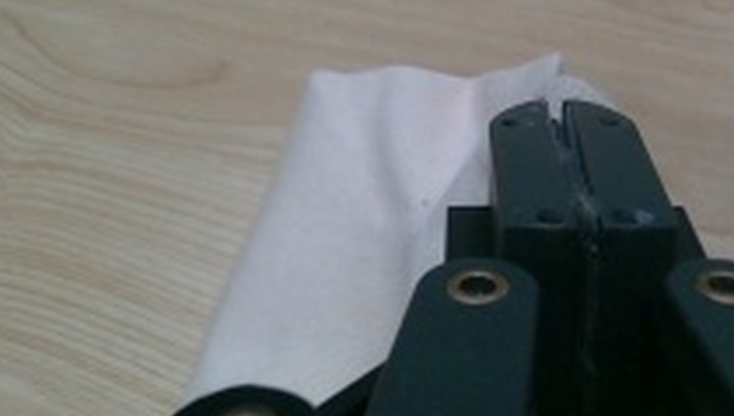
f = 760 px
What's the camera depth reading for the pale cloth at (358, 232)? Use cm. -> Roughly 16.5 cm from the viewpoint.
What's the camera depth reading for point (438, 298)? Use cm. -> Roughly 7.1 cm from the viewpoint.
What's the camera depth reading for point (585, 396)? Use cm. -> Roughly 8.2 cm from the viewpoint.
What's the camera depth reading for point (145, 309)? Use cm. -> Roughly 19.4 cm from the viewpoint.
What's the camera depth reading for point (26, 103)? Use cm. -> Roughly 24.7 cm from the viewpoint.
